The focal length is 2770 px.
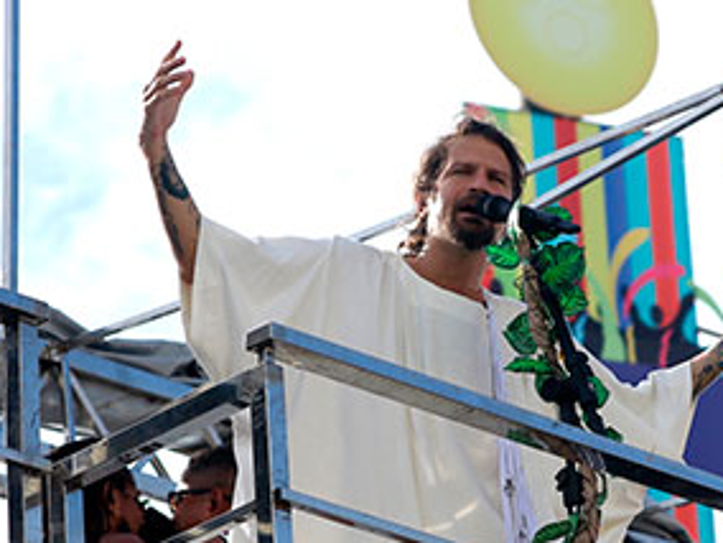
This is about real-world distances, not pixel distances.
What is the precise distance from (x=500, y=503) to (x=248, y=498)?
23.5 inches

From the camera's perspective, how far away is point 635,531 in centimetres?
817

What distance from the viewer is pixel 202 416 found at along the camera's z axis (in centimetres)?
435

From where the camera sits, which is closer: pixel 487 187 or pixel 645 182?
pixel 487 187

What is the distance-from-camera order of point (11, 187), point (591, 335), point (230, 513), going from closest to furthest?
point (230, 513)
point (11, 187)
point (591, 335)

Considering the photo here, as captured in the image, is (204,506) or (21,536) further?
(204,506)

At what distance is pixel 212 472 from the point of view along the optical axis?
5.73 m

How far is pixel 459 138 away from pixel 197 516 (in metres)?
0.93

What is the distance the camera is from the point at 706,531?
17227 mm

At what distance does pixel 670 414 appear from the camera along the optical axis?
5.73 metres

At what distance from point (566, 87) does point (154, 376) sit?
1044 centimetres

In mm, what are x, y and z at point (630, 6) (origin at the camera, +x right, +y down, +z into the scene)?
(1650, -1627, 17041)

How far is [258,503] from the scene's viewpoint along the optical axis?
4197 millimetres

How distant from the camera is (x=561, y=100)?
1734 cm

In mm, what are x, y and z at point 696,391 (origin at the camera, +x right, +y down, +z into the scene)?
(699, 250, 5775)

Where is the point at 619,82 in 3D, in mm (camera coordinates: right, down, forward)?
(1640, -1196, 17595)

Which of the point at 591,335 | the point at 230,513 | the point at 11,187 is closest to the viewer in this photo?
the point at 230,513

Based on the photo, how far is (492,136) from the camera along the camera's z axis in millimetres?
5463

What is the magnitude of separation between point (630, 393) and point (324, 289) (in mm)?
774

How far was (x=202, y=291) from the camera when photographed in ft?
16.7

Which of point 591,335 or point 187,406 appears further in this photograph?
point 591,335

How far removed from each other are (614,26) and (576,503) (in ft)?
41.2

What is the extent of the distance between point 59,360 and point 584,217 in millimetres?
13981
